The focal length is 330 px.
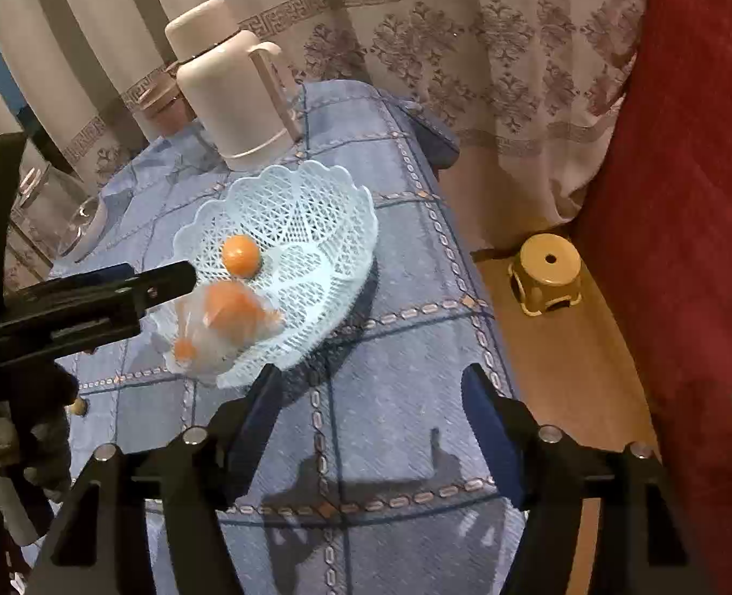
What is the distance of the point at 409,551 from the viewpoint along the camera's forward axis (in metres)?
0.158

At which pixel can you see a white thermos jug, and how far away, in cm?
(233, 94), 33.0 cm

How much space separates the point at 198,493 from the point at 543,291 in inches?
38.33

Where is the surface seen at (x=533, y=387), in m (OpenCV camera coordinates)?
(0.469, 0.255, 0.825)

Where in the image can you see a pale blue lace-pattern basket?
(319,213)

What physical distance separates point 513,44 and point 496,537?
0.709 m

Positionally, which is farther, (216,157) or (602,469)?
(216,157)

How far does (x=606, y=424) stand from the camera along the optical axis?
0.693 metres

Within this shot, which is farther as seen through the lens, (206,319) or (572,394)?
(572,394)

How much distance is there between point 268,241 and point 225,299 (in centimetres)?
10.1

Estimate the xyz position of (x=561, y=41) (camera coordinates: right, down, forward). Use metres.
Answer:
(0.415, -0.538, 0.450)

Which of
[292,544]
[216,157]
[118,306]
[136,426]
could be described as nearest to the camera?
[118,306]

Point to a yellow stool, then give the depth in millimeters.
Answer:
(549, 272), 850 millimeters

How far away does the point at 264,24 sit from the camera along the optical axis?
0.404m

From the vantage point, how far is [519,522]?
150 mm

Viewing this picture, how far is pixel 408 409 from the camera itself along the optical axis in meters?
0.212

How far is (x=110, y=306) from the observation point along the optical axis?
0.111m

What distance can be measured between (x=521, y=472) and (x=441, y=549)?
0.139 meters

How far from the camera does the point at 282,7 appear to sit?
399 mm

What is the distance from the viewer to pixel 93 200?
1.640 feet
